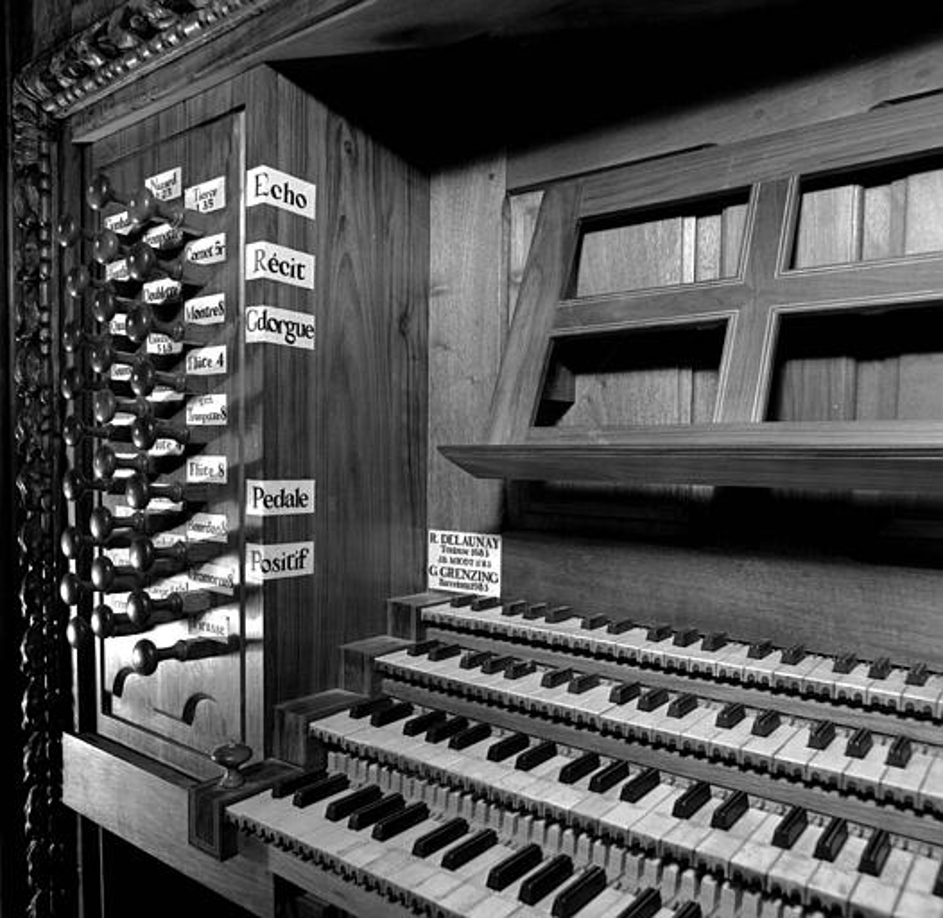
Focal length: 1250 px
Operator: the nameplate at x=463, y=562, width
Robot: 79 millimetres.
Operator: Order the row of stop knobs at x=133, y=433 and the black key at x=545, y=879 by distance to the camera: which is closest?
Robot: The black key.
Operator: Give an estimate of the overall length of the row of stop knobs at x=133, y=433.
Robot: 482 millimetres.
